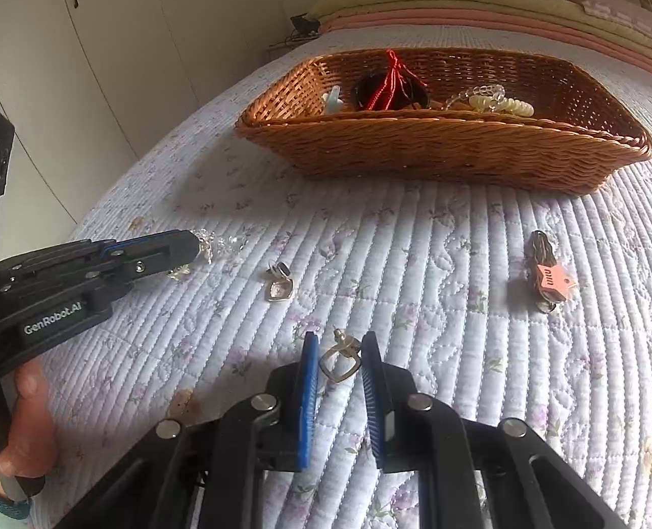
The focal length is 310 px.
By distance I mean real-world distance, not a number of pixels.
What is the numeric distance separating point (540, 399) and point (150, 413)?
0.633 ft

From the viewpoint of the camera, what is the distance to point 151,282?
0.21m

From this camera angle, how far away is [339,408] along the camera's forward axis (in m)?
0.12

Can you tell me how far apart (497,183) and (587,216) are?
7.1 centimetres

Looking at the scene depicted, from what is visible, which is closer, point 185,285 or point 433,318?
point 433,318

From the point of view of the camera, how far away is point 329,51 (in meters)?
0.58

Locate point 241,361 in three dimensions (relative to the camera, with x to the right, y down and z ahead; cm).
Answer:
(-4.3, 4.9, 14.8)

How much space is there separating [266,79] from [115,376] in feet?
1.79

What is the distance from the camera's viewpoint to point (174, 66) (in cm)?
102.3

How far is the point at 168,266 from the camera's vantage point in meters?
0.15

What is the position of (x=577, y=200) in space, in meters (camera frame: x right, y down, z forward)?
(0.177, -0.046, 0.163)

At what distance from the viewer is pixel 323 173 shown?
226mm

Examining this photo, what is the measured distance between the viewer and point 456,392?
116 mm

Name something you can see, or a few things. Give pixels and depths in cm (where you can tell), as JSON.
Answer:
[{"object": "red tassel", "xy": [387, 82], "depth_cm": 20.4}, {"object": "woven basket", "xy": [443, 158], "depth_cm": 17.7}, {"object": "pink tag", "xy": [547, 274], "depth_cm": 12.5}, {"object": "small silver earring", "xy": [340, 365], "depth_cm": 13.7}, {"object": "bracelet", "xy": [216, 244]}]

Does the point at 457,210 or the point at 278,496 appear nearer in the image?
the point at 278,496

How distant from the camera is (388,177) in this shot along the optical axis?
0.21m

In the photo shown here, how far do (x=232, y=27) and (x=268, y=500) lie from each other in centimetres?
179.7

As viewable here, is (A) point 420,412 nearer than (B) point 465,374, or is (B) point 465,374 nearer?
(A) point 420,412
